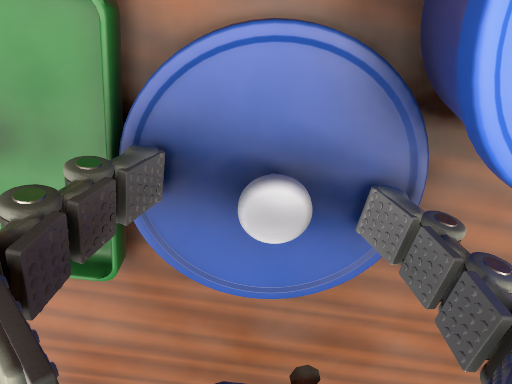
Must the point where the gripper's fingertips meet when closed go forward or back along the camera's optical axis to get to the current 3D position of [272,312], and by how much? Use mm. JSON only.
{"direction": "forward", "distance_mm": 61}

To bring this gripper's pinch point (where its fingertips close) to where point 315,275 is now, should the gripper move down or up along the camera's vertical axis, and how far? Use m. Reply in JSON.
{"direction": "down", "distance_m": 0.043}

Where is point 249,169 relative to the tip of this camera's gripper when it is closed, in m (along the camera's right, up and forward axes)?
(-0.006, 0.008, -0.002)

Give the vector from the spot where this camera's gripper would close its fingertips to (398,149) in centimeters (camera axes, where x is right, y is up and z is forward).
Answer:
(5.4, 1.5, -0.6)

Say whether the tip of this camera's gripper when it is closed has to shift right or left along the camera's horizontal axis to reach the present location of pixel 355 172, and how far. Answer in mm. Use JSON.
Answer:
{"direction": "right", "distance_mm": 38}

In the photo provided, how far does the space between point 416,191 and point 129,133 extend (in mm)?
119

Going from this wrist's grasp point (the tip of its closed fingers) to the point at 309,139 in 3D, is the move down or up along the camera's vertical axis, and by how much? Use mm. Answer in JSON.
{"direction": "up", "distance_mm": 19}

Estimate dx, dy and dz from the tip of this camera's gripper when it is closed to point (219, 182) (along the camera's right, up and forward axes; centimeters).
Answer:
(-1.9, 0.2, 0.1)

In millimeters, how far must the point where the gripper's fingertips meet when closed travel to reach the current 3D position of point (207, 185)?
24

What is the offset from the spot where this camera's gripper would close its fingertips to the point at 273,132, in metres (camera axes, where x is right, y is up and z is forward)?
(0.004, 0.022, -0.010)

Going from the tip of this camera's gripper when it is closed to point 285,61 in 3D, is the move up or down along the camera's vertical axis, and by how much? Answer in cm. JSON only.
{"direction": "up", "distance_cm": 4.5}

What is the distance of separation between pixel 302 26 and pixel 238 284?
12.0 centimetres

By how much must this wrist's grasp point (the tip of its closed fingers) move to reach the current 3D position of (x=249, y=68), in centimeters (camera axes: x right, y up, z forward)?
(-0.5, 4.3, -2.1)

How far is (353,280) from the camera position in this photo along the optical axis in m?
0.198

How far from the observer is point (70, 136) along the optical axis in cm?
15.5

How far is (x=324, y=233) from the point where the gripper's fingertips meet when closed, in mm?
37

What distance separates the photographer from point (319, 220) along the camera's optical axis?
0.160 metres

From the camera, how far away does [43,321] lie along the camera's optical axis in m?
0.215

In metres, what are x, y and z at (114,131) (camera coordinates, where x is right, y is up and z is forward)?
(-0.056, 0.024, 0.141)

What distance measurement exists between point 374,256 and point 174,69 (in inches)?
4.69
